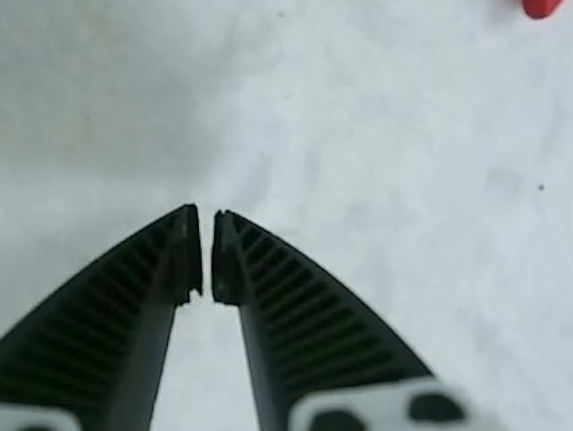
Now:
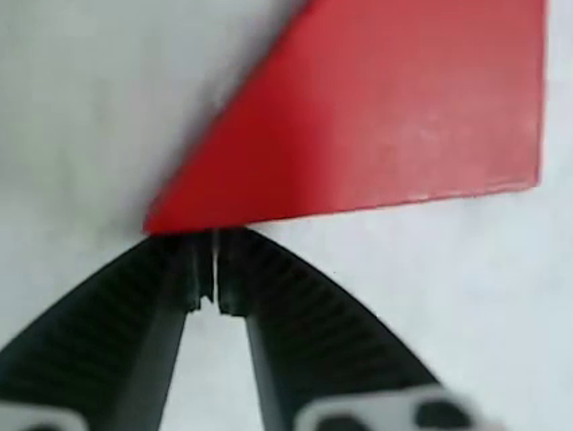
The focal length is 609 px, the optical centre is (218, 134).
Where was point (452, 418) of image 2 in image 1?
on the gripper
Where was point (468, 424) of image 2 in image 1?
on the gripper
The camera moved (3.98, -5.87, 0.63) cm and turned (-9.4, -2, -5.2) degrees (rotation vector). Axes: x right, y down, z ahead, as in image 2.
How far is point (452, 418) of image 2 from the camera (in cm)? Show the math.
Match in image 1: it moves with the camera, so can't triangulate
Depth ≈ 7.5 cm
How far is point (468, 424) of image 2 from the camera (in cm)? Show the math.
Match in image 1: it moves with the camera, so can't triangulate
Depth ≈ 7.4 cm
